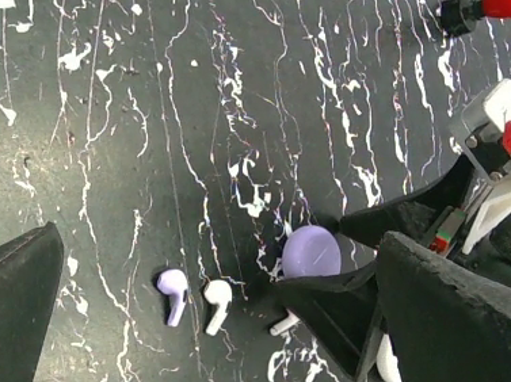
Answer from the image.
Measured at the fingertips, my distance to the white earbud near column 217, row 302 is 18.4 cm.
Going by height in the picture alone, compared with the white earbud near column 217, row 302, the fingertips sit higher.
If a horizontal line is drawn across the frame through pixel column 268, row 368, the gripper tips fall above it.
